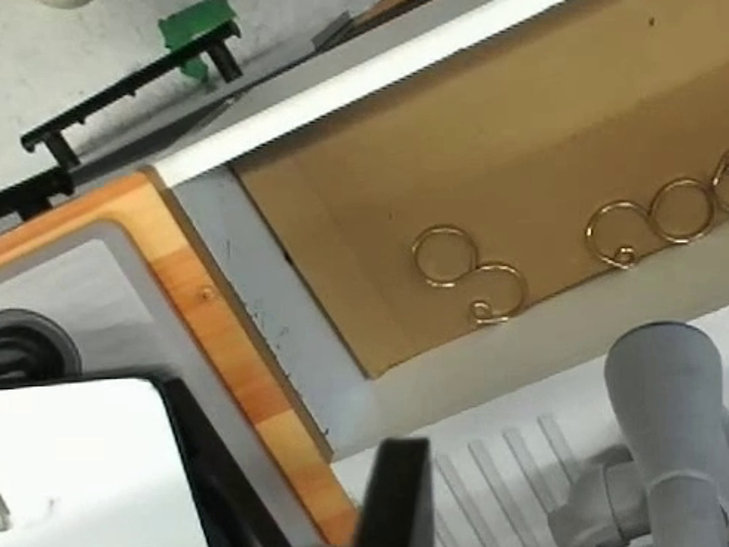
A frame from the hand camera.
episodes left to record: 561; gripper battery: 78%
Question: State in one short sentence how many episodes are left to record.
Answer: There are 561 episodes left to record.

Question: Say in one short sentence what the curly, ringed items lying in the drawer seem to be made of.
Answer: They seem to be made of gold-coloured metal wire.

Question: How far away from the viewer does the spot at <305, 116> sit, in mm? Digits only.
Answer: 499

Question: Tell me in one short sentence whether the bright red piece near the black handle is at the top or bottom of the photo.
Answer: The piece near the black handle is green, not red, and it is at the top of the photo.

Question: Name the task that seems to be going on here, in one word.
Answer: Organizing

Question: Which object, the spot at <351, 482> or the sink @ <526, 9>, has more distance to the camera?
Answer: spot at <351, 482>

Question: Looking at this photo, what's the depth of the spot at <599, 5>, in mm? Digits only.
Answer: 529

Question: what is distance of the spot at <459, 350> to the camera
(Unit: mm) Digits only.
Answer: 613

